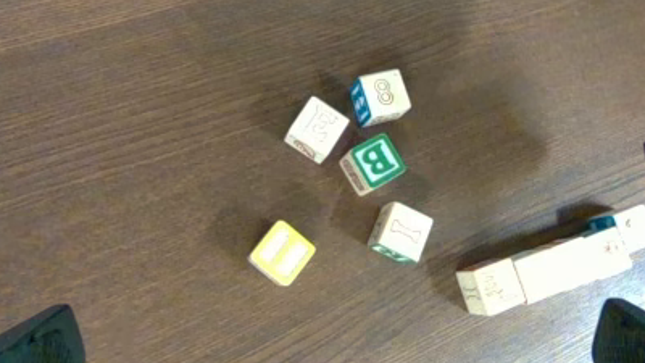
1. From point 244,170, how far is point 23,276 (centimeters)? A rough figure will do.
Straight line: 15cm.
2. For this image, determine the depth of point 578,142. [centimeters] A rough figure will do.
It's about 42cm away.
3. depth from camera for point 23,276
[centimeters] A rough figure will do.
I'd say 33cm.
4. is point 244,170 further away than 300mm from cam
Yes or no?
Yes
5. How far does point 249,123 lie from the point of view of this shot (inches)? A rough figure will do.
It's 15in away.
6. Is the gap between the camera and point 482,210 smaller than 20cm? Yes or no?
No
